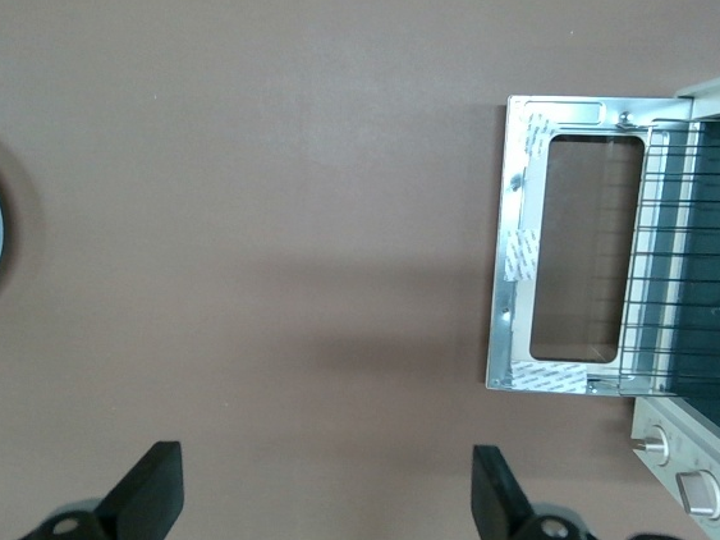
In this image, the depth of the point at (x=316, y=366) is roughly 54.7 cm.
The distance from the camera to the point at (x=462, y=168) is 50.4 cm.
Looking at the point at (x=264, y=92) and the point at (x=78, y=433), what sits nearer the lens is the point at (x=264, y=92).
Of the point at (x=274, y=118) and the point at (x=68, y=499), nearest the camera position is the point at (x=274, y=118).
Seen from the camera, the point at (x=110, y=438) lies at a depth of 57.5 cm.
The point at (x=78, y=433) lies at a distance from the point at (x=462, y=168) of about 53.1 cm.
